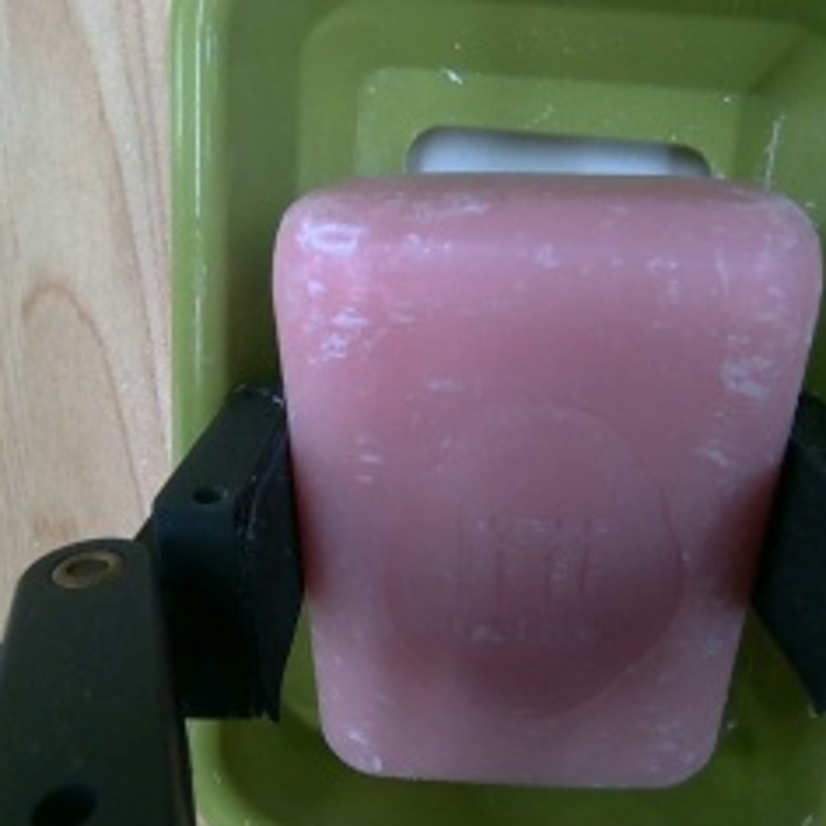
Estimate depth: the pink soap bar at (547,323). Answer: Approximately 67 millimeters.
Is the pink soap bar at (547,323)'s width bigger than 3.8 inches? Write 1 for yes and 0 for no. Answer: 0
